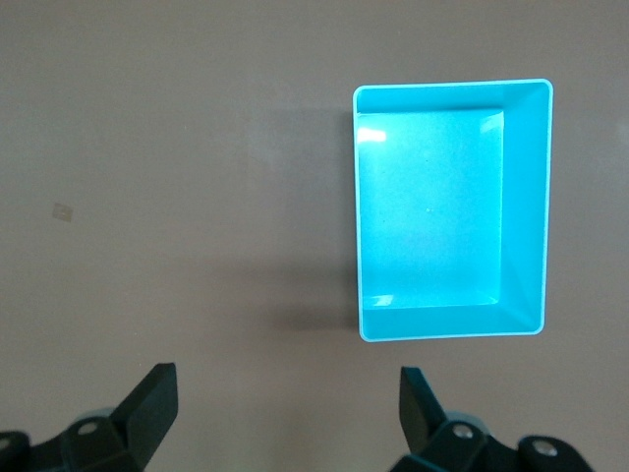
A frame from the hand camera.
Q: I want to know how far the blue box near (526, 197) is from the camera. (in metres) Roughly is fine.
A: 0.51
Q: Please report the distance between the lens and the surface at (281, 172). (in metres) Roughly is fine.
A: 0.56
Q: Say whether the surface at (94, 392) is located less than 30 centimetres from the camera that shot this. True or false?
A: false
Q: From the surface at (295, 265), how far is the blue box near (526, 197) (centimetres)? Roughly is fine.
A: 34
